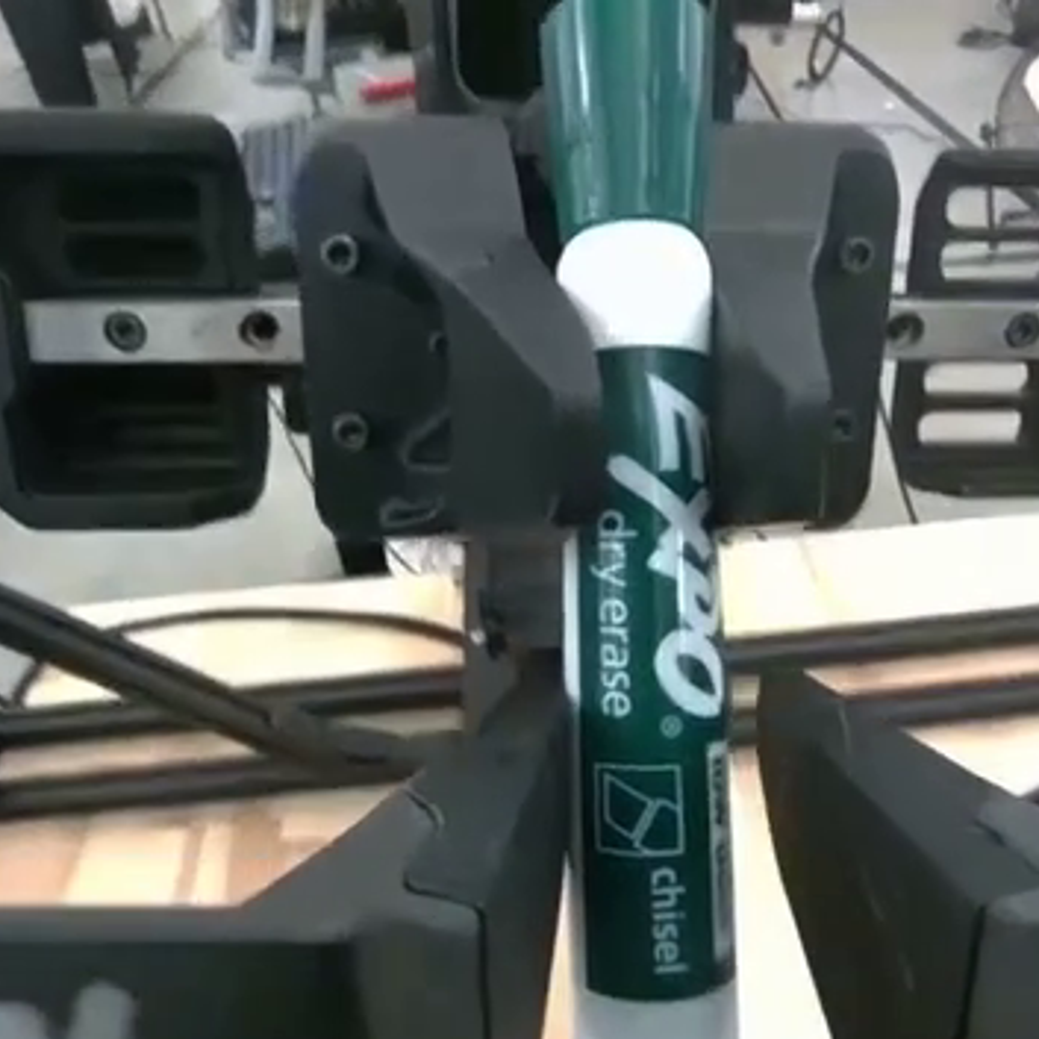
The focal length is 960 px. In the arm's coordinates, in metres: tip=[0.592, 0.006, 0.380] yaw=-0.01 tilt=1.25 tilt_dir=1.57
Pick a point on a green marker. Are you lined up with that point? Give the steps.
Green marker: pixel (640, 590)
Spot straight below the gripper: (662, 696)
Gap right in the image ≈ -0.003 m
Gap up in the image ≈ -0.003 m
Image right, in the arm's axes = (cos(yaw), sin(yaw)) = (cos(-0.01), sin(-0.01)) = (1.000, -0.010)
Image up, in the arm's axes = (-sin(yaw), cos(yaw)) = (0.010, 1.000)
Move = gap right * image right + gap up * image up = -0.003 * (1.000, -0.010) + (-0.003) * (0.010, 1.000) = (-0.003, -0.003) m
New position = tip + move = (0.592, 0.006) + (-0.003, -0.003) = (0.589, 0.003) m
Length of the move = sqrt((-0.003)^2 + (-0.003)^2) = 0.004 m
Lined up (within 0.02 m)? 0.004 < 0.02, so yes
